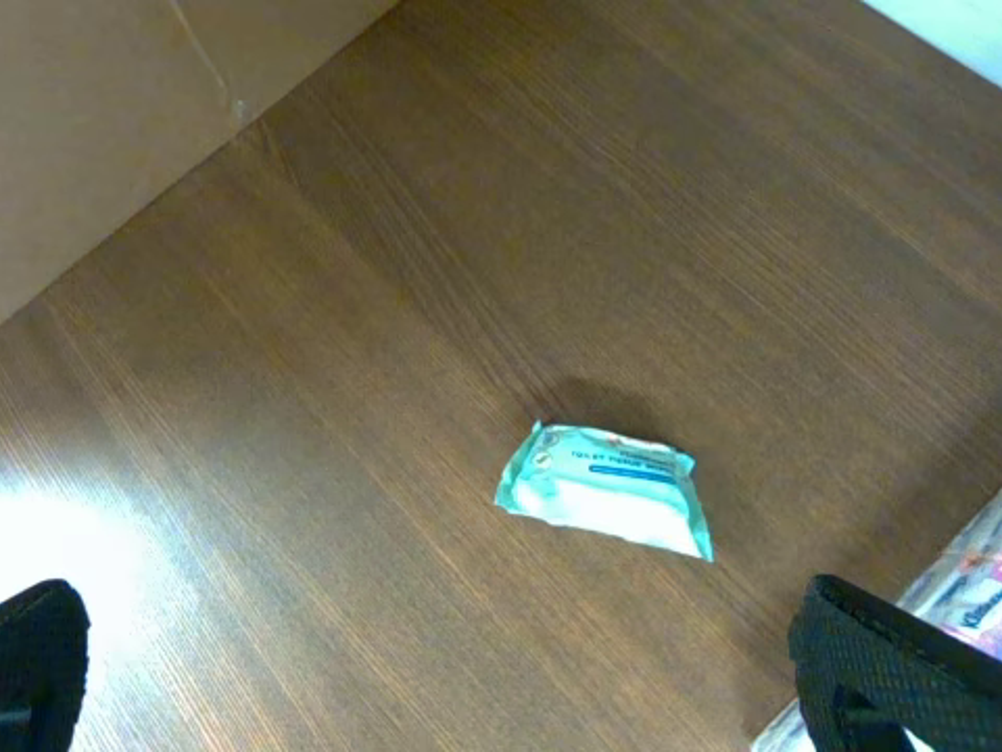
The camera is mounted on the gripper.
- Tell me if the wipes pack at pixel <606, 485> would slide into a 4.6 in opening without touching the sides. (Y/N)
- Y.
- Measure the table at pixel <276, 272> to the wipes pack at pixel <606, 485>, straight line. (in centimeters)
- 28.7 cm.
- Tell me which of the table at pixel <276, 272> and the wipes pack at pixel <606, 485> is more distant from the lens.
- The table.
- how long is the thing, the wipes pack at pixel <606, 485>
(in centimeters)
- 11.3 cm.
